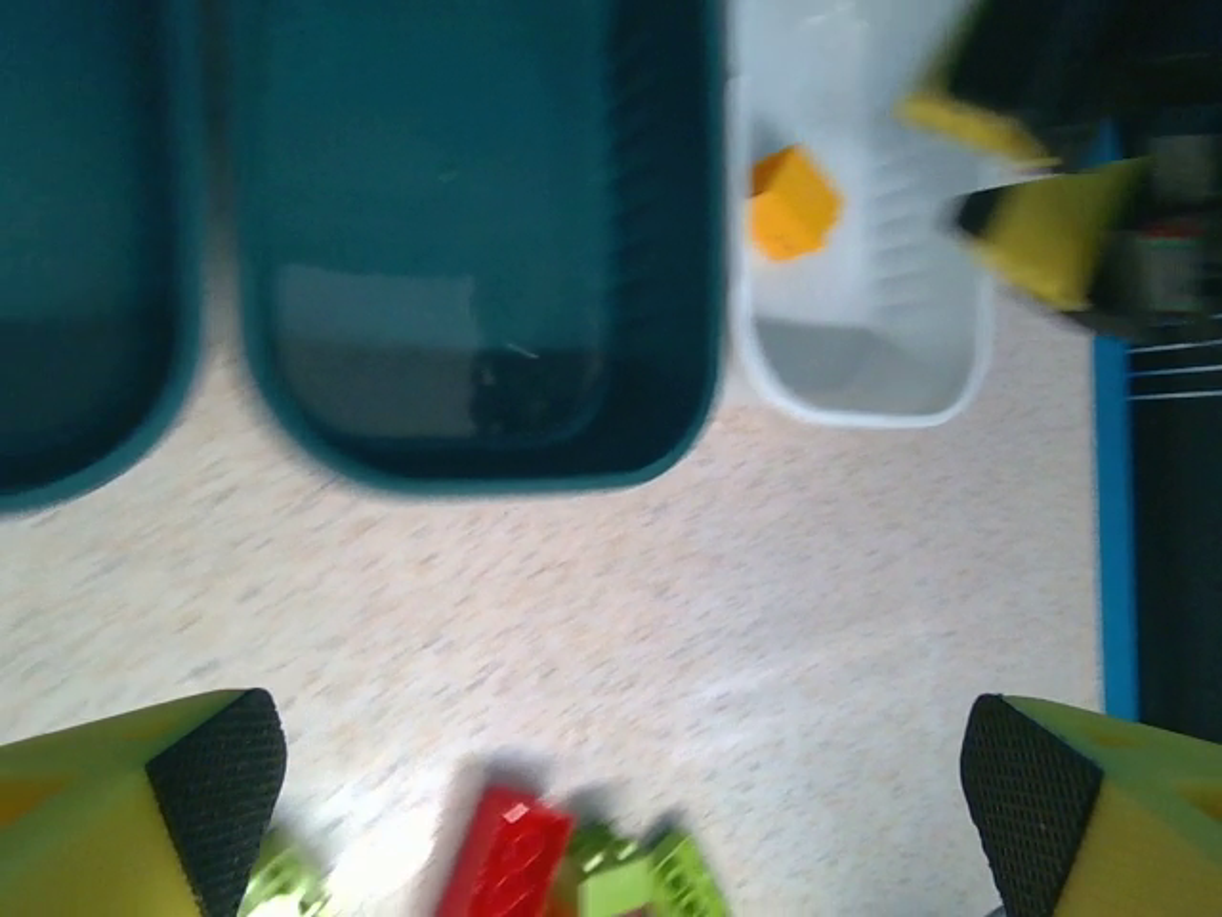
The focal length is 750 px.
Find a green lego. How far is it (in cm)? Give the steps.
Position in the image: (604, 874)
Edge pixels: (562, 870), (650, 870)
Size in pixels = 650 − 562 = 88 px
True size ≈ 3.6 cm
Distance from the camera = focal length × true size / size in pixels = 750 × 3.6 / 88 = 30.7 cm
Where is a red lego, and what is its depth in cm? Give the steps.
Position in the image: (510, 854)
Edge pixels: (463, 847), (551, 882)
Size in pixels = √((551 − 463)² + (882 − 847)²) = 95 px
True size ≈ 3.7 cm
Distance from the camera = focal length × true size / size in pixels = 750 × 3.7 / 95 = 29.2 cm
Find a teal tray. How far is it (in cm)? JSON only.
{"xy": [100, 86], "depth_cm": 22.6}
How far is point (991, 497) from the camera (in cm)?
47.4
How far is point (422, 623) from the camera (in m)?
0.28
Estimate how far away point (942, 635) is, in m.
0.45
